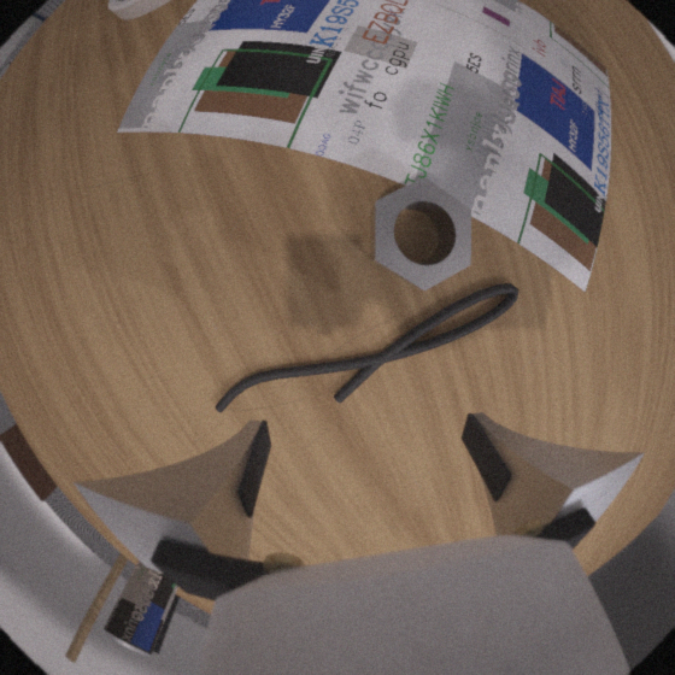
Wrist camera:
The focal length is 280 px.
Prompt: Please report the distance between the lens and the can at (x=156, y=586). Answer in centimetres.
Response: 15.4

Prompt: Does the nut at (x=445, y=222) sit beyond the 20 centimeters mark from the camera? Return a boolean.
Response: false

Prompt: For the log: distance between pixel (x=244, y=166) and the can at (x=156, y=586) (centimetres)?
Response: 36.4

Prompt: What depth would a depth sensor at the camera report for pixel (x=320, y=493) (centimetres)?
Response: 15.8

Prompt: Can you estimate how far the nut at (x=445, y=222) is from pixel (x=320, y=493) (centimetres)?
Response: 16.8

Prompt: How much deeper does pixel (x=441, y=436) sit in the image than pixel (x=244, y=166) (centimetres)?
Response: 3.9

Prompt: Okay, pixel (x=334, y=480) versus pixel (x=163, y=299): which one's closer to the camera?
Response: pixel (x=163, y=299)

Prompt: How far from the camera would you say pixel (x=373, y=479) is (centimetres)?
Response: 15.4

